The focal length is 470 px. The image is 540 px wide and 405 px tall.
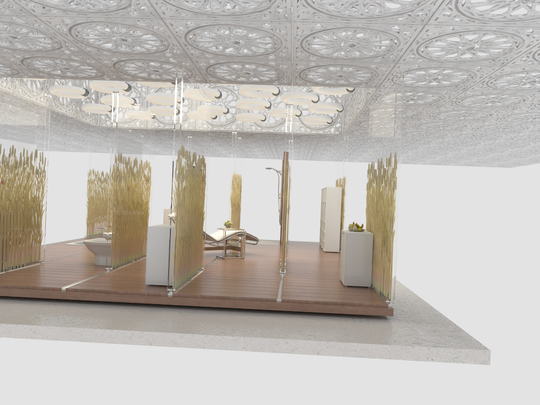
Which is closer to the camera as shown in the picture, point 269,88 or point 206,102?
point 206,102

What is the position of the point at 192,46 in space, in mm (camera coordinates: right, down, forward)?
(-869, -1741, 5224)

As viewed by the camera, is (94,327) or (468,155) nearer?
(94,327)

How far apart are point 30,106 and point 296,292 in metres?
4.61

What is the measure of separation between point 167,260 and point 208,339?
1640 mm

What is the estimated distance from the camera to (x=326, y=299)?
5390 mm

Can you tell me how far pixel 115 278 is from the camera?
20.3 ft

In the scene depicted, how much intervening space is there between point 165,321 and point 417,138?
872 centimetres

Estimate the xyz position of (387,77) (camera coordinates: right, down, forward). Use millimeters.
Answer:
(1549, -1646, 6145)

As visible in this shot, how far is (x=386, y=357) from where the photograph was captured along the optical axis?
4.28 metres

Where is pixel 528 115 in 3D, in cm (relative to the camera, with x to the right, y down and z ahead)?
(457, -153, 827)

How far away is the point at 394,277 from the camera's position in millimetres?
5235

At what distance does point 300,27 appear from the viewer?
14.8 feet

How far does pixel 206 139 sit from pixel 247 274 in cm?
210

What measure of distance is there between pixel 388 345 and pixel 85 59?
490 cm

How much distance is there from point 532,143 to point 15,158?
443 inches

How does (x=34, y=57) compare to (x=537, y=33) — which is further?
(x=34, y=57)

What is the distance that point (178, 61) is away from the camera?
19.1 ft

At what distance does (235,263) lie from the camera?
8098 millimetres

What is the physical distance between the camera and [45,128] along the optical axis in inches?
281

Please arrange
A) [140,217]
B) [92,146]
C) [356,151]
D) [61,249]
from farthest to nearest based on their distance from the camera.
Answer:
[356,151] → [92,146] → [61,249] → [140,217]

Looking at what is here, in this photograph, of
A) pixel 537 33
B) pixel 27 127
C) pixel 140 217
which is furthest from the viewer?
pixel 140 217

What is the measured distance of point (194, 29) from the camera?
468 cm
